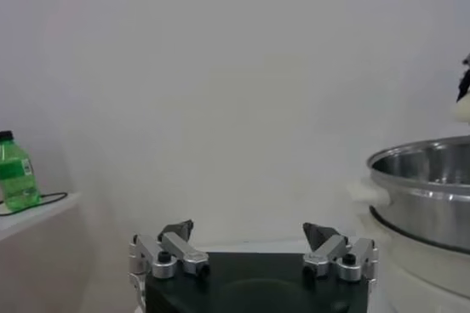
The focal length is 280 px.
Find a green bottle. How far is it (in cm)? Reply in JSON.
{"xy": [13, 172], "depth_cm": 58.9}
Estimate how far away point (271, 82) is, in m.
0.634
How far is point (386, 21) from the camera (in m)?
0.561
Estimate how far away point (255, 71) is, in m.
0.636
